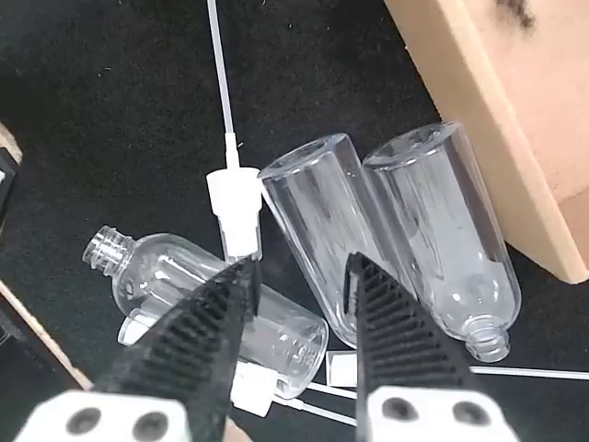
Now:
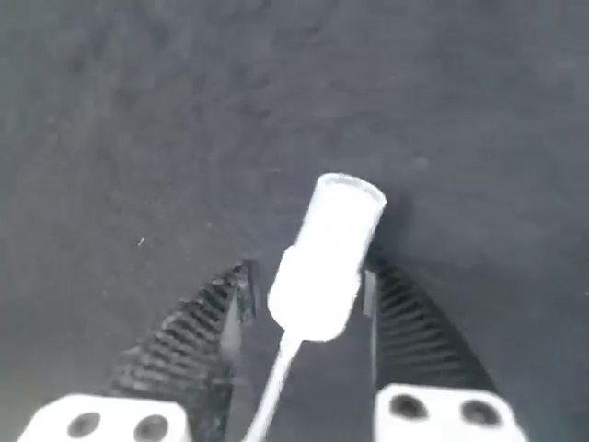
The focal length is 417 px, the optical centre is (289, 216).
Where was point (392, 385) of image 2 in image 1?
on the gripper
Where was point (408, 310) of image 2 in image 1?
on the gripper
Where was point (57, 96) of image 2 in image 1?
[526, 420]
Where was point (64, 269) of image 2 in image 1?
out of view
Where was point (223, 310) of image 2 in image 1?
on the gripper
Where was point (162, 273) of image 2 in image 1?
out of view
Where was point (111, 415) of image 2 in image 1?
on the gripper
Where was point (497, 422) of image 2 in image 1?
on the gripper
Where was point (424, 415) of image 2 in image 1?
on the gripper
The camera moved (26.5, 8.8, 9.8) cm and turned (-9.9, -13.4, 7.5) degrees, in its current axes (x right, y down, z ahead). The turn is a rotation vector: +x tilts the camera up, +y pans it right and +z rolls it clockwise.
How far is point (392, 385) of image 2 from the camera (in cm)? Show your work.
Match in image 1: it moves with the camera, so can't triangulate
Estimated depth ≈ 8.2 cm
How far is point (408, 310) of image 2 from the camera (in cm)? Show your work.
Match in image 1: it moves with the camera, so can't triangulate
Estimated depth ≈ 10.3 cm
